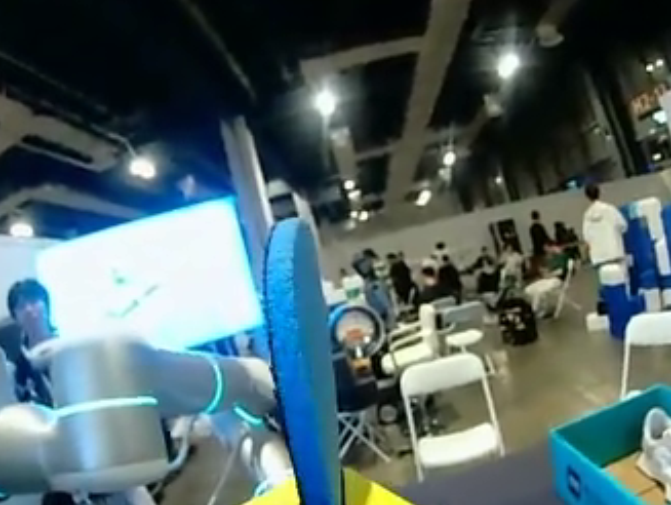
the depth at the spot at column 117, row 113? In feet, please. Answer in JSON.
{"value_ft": 13.6}
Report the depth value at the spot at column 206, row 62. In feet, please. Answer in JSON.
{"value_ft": 13.2}
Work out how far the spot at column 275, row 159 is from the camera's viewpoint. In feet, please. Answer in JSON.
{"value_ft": 20.1}
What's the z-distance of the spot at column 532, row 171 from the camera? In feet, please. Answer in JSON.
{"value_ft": 20.1}
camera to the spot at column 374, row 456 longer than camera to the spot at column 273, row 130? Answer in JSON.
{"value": false}
